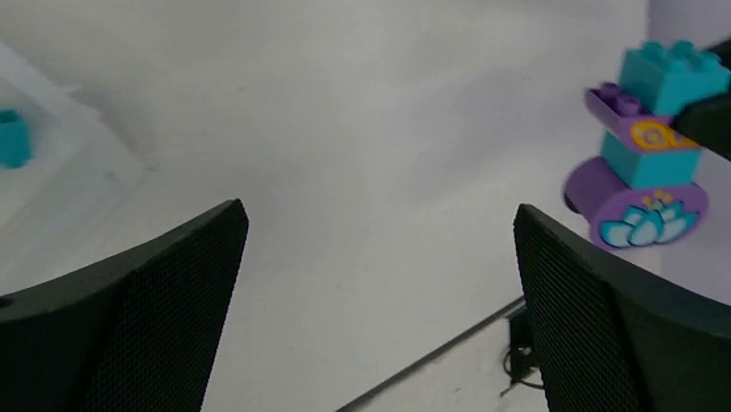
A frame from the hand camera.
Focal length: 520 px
Compared with the spot now at the image centre, does the turquoise brick at (x=665, y=168) slip out of the picture earlier or later when the camera turns right? Answer in JSON.

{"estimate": "later"}

Suppose someone nudged the turquoise brick at (x=665, y=168) farther from the gripper. In the camera's view, would it shift right or left? Answer in JSON.

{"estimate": "right"}

